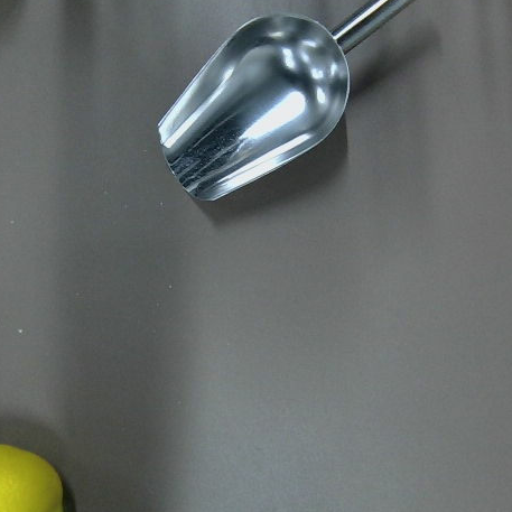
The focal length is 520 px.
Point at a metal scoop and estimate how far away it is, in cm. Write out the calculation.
Position in the image: (262, 102)
Edge pixels: (238, 29), (335, 127)
Apparent size = √((335 - 238)² + (127 - 29)²) = 138 px
Physical size ≈ 9.4 cm
Depth = focal length · physical size / apparent size = 520 · 9.4 / 138 = 35.4 cm
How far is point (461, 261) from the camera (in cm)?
38.4
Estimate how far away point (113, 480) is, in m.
0.385
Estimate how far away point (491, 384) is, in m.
0.382
